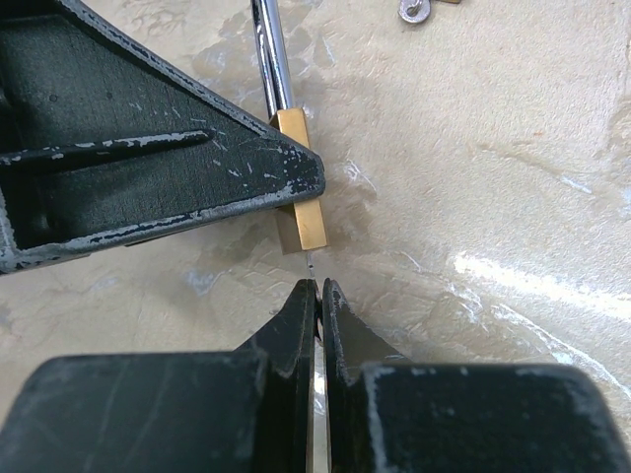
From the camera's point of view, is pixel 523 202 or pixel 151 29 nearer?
pixel 523 202

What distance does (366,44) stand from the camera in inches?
7.71

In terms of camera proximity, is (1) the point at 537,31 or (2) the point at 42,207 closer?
(2) the point at 42,207

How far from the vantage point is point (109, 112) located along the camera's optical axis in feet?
0.325

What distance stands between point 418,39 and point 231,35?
0.116 meters

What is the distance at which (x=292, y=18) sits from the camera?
0.218 meters

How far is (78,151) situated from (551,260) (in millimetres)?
156

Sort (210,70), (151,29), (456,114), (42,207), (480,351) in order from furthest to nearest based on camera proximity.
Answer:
1. (151,29)
2. (210,70)
3. (456,114)
4. (480,351)
5. (42,207)

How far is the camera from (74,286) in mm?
238

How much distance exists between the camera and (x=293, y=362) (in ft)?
0.238

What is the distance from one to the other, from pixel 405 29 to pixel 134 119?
14.6cm

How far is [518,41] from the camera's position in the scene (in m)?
0.167

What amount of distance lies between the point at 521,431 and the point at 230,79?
9.30 inches

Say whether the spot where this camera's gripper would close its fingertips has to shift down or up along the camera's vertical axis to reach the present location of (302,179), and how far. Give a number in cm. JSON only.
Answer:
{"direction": "up", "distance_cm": 3.6}

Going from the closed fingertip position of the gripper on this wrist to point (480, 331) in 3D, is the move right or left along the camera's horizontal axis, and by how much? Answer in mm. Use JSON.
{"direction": "right", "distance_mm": 62}

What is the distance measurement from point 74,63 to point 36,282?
0.699 feet

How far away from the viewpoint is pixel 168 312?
206 millimetres

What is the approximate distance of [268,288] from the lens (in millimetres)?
187

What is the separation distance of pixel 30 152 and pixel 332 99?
0.142 metres

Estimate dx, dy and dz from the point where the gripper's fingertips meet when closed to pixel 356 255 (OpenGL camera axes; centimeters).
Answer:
(1.6, 1.2, -2.4)

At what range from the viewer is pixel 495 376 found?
3.3 cm

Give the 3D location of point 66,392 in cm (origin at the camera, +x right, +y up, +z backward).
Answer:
(-2.1, -1.2, -3.2)

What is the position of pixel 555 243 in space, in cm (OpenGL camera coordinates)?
(8.8, -0.1, -14.5)

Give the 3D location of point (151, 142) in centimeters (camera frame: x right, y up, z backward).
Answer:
(-4.4, 2.6, -9.9)

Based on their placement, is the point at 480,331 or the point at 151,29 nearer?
the point at 480,331

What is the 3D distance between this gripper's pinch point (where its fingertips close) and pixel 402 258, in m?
0.040

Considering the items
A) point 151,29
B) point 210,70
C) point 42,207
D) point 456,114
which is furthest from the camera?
point 151,29
